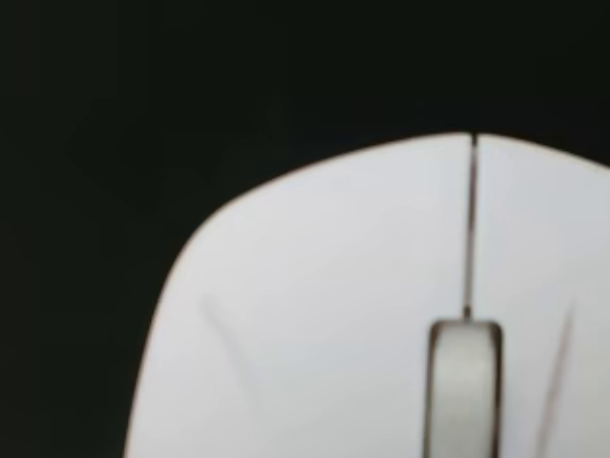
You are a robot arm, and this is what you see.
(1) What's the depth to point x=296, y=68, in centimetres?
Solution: Looks like 15.3 centimetres.
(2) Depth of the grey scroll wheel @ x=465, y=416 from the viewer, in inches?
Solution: Approximately 4.0 inches.
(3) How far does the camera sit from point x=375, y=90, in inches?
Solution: Maybe 6.0 inches.
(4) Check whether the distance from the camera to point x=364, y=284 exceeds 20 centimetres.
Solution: nope
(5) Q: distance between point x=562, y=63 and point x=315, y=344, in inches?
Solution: roughly 2.4 inches
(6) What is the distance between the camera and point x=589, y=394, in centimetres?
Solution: The camera is 10.1 centimetres from point x=589, y=394.
